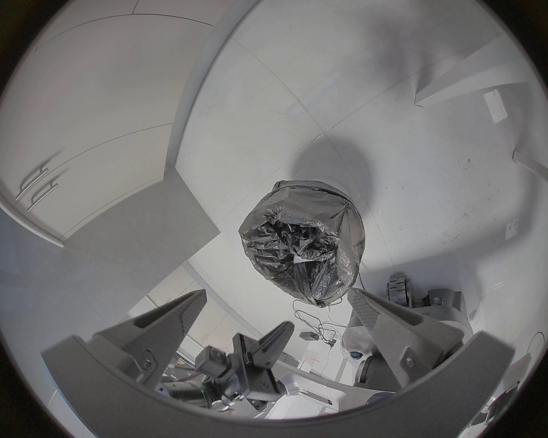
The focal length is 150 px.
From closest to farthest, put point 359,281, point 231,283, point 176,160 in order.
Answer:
point 359,281, point 176,160, point 231,283

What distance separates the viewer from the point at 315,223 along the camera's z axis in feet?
0.644

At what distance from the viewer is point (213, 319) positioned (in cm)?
184.5

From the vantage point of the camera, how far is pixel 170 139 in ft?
1.809

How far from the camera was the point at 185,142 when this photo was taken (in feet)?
2.028

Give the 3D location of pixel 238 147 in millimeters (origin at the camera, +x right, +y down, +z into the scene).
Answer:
(-132, -254, 488)

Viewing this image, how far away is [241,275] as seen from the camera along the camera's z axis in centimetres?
109.3

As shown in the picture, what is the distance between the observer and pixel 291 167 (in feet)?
1.418

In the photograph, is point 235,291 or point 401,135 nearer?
point 401,135

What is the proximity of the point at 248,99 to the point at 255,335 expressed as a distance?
2.997 meters

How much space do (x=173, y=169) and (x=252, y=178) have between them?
2.025 feet

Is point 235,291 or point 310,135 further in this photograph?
point 235,291

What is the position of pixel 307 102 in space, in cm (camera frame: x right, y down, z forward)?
(8.1, -29.4, 31.0)

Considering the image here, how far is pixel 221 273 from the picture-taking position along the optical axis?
4.325ft

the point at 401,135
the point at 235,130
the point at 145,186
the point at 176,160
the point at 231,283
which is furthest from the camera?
the point at 231,283

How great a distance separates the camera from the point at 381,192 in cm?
33.4

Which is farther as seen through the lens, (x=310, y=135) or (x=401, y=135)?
(x=310, y=135)

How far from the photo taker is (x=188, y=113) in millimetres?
508

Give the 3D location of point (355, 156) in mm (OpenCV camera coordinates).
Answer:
(202, -157, 325)

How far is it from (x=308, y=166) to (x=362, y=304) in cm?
39.6

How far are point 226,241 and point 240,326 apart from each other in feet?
6.559

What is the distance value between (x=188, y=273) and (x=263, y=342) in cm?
220.8

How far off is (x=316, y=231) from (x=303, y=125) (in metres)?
0.294
